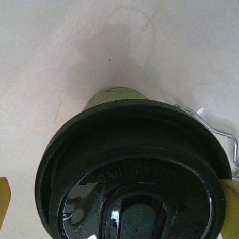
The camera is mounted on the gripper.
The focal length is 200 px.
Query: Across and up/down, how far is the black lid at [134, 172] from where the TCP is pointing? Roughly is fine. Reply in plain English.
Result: You'd go 1 centimetre right and 2 centimetres up.
